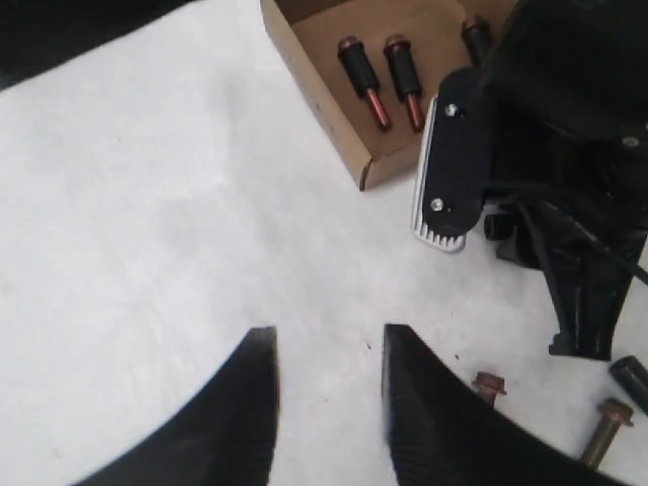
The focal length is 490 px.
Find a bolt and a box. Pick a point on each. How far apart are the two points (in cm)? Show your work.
Bolt: pixel (489, 384), depth ≈ 28.1 cm
Box: pixel (307, 29), depth ≈ 34.1 cm
Offset across the image ≈ 24.6 cm
Depth offset = 34.1 - 28.1 = 6.0 cm
Total distance = sqrt(offset across the image^2 + depth offset^2) = sqrt(24.6^2 + 6.0^2) = 25.3 cm
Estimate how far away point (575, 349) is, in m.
0.198
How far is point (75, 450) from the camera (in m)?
0.278
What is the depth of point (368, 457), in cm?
28.0
